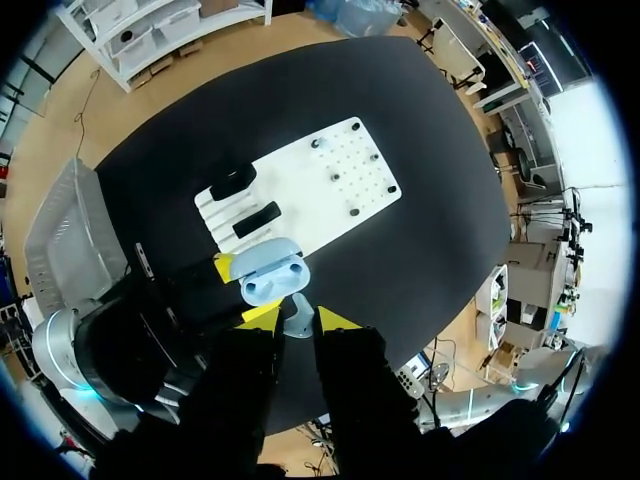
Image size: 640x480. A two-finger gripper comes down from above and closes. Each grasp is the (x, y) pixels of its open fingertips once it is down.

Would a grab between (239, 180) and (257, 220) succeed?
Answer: No

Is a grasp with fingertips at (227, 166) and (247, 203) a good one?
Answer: Yes

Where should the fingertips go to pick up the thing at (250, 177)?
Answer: [[227, 171], [244, 199]]

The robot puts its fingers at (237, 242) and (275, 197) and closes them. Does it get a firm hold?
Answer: Yes

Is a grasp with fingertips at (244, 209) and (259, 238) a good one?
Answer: Yes

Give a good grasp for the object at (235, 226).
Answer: [[250, 207], [264, 234]]

